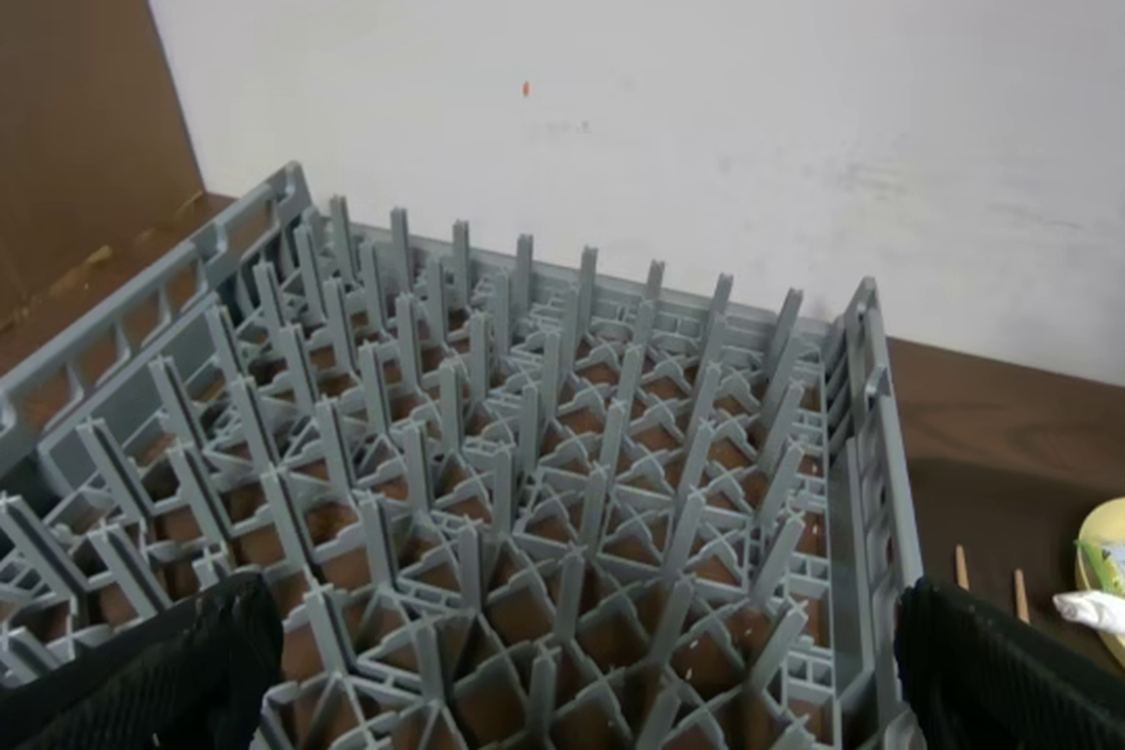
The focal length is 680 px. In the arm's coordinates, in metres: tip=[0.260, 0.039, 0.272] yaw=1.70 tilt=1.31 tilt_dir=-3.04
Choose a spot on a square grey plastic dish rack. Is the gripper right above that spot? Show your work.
Square grey plastic dish rack: pixel (544, 467)
Where the gripper would land: below the picture
Gap right in the picture ≈ 0.002 m
Gap up in the picture ≈ 0.252 m
Picture right, in the arm's axes = (cos(yaw), sin(yaw)) = (cos(1.70), sin(1.70)) = (-0.129, 0.992)
Picture up, in the arm's axes = (-sin(yaw), cos(yaw)) = (-0.992, -0.129)
Move = gap right × picture right + gap up × picture up = 0.002 × (-0.129, 0.992) + 0.252 × (-0.992, -0.129) = (-0.250, -0.031) m
Target = tip + move = (0.260, 0.039) + (-0.250, -0.031) = (0.010, 0.008) m
Length of the move = √((-0.250)² + (-0.031)²) = 0.252 m
Lined up (within 0.02 m)? 0.252 ≥ 0.02, so no
